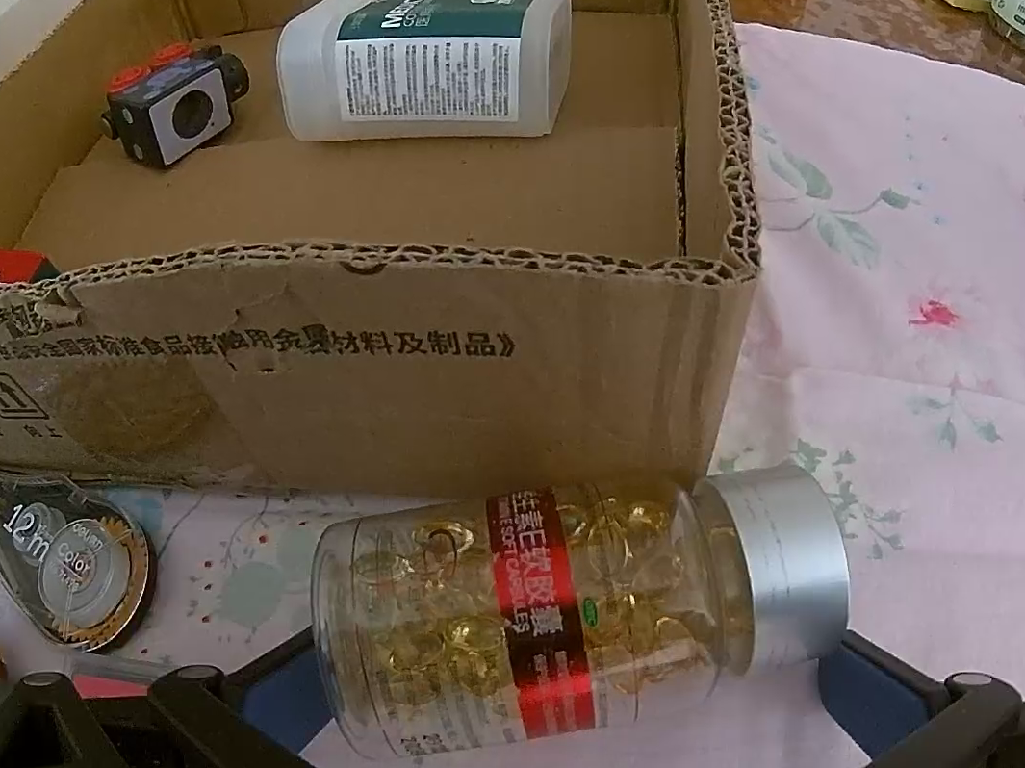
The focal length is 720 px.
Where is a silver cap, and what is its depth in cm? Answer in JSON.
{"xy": [786, 525], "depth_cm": 11.6}
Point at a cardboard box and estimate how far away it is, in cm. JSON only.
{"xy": [268, 312], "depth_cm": 10.3}
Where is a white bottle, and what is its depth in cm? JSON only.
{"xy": [407, 61], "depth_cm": 17.3}
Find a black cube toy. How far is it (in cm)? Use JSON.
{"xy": [171, 104], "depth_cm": 18.7}
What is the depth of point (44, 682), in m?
0.072
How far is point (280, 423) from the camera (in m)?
0.130
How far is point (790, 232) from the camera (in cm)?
21.3
